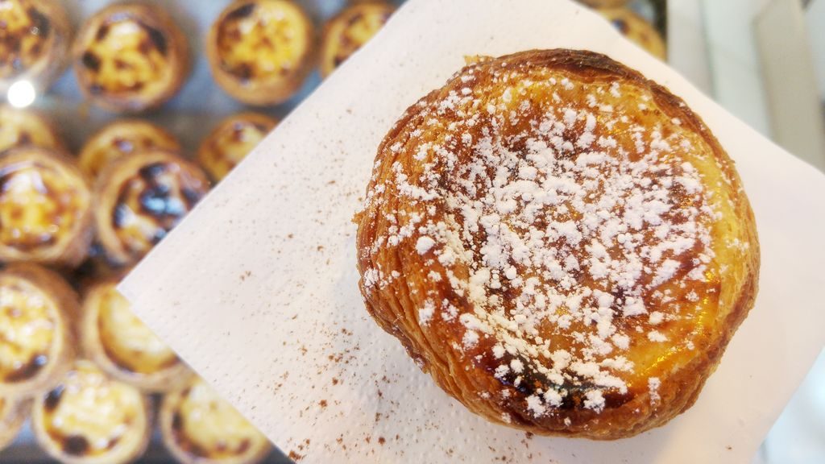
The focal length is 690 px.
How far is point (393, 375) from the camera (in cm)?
31.5
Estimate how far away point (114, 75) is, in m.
0.421
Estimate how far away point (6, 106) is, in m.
0.435
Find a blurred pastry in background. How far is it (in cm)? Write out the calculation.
Position in the image: (143, 201)
Edge pixels: (101, 244), (185, 159)
Span in the image = sqrt((185 - 101)^2 + (244 - 159)^2) = 120 px
Real span: about 7.0 cm
Distance = focal length * real span / span in the image = 690 * 7.0 / 120 = 40.2 cm
